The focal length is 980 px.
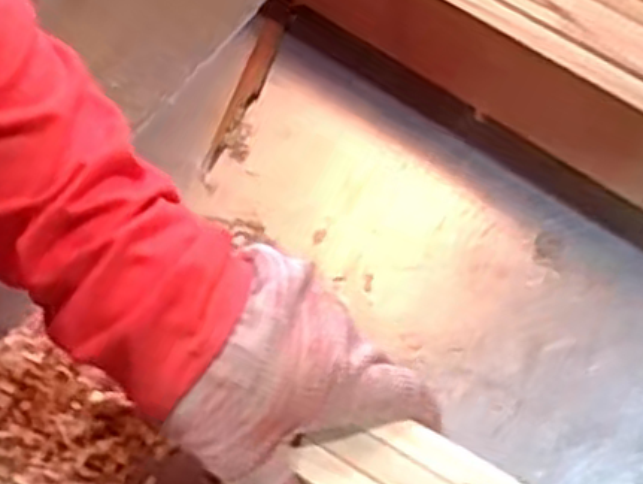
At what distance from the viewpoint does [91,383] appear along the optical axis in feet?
1.651

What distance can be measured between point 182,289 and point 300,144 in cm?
23.2

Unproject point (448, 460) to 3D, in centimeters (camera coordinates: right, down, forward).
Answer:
(5.1, 8.8, 38.9)

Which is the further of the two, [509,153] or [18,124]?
[509,153]

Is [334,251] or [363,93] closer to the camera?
[334,251]

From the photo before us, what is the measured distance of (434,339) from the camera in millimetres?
502

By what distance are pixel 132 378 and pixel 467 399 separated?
0.606ft

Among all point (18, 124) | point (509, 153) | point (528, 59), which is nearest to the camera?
point (18, 124)

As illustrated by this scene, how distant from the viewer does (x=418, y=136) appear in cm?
58.9

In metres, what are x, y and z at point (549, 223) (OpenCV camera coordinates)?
(0.127, -0.010, 0.539)

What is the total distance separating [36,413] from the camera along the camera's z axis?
504mm

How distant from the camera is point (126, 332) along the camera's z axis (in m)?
0.370

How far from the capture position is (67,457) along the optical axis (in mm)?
486

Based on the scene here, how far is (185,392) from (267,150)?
0.246m

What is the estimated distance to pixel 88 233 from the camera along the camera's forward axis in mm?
367

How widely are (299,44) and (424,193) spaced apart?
0.483 feet

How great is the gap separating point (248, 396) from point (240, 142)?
0.252 meters

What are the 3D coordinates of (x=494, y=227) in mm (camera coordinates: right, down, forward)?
(96, -8, 539)

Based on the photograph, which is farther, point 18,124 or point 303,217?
point 303,217

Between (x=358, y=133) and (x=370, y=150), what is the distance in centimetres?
1.7

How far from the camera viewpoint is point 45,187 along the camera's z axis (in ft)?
1.230

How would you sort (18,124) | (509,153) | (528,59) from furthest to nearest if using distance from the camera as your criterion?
(509,153) > (528,59) > (18,124)

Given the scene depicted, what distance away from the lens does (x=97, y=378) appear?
50.4 cm
